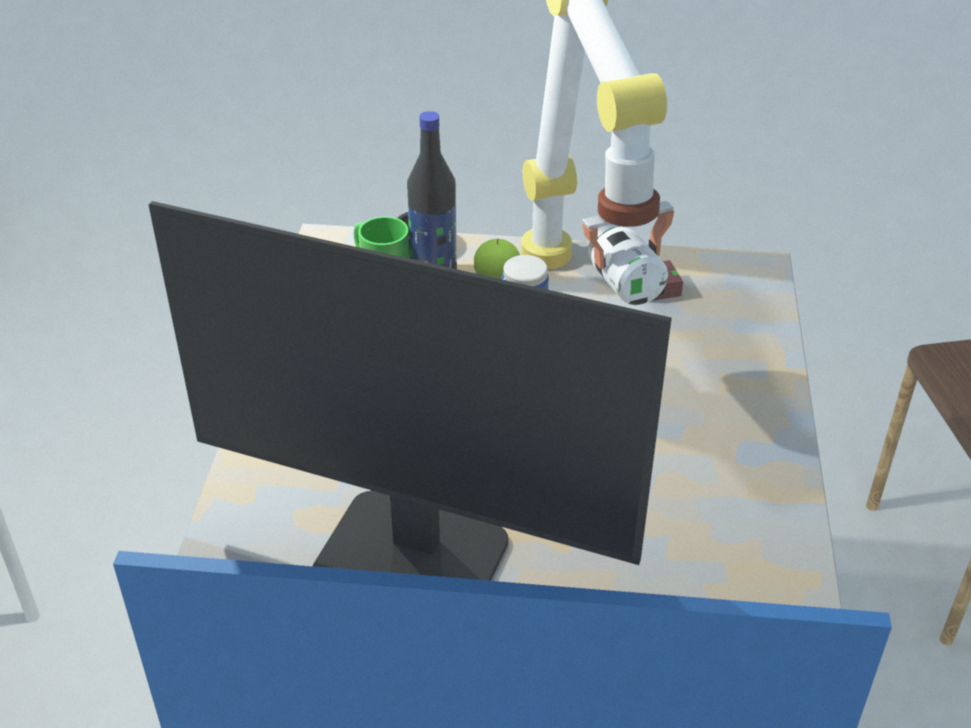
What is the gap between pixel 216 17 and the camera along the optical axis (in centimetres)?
479.0

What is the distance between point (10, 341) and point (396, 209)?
117.7 centimetres

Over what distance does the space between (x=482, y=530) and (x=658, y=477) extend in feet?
0.865

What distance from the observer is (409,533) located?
5.174 ft

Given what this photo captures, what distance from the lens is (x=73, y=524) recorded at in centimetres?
280.3

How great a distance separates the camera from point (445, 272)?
1273 millimetres

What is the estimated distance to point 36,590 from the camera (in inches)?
104.68

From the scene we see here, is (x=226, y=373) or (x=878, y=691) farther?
(x=878, y=691)

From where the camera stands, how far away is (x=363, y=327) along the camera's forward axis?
4.473 feet

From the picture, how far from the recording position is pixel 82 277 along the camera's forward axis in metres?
3.511

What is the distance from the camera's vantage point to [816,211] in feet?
12.390

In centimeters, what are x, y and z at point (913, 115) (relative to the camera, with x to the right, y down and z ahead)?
(145.7, -84.6, 422.6)

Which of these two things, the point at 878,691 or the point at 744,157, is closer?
the point at 878,691

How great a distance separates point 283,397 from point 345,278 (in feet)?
0.735

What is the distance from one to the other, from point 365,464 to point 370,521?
0.150 m

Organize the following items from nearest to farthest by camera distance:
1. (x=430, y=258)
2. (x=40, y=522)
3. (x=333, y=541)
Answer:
(x=333, y=541) → (x=430, y=258) → (x=40, y=522)

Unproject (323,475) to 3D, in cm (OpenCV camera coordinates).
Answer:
(-20.3, 13.9, 155.1)
